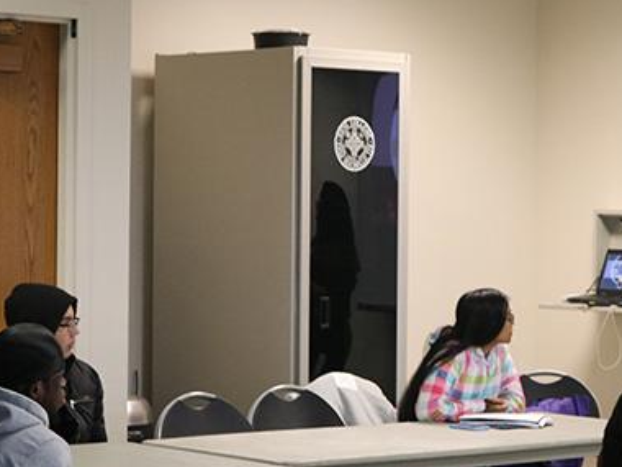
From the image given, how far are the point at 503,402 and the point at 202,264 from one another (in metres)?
1.94

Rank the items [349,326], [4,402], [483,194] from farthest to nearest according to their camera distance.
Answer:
[483,194] > [349,326] > [4,402]

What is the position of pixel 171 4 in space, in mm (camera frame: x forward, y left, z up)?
(8747, 610, 1003)

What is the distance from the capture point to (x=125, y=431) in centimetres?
732

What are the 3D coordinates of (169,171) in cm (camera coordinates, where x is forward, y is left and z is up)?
(865, 61, 27)

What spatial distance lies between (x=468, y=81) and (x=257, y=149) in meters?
1.88

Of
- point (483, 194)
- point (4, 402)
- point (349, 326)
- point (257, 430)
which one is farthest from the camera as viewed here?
point (483, 194)

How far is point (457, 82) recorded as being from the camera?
9.80m

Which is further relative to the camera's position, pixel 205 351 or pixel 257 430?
pixel 205 351

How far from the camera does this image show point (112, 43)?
731 cm

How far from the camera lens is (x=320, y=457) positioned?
5.99m

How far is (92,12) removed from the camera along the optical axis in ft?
23.7

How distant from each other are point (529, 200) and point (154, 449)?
14.3 ft

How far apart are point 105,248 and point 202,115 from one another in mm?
1331

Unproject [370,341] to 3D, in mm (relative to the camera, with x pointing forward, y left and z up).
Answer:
(8481, -255, -462)

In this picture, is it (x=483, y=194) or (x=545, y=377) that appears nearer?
(x=545, y=377)

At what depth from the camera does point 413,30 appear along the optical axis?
31.6 ft

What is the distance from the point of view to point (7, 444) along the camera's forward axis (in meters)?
4.79

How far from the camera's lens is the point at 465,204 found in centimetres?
984

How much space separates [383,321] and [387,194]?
55cm

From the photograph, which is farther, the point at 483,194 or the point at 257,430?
the point at 483,194

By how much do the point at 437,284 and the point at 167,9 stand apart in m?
2.00

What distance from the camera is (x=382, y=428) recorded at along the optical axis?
6812 millimetres
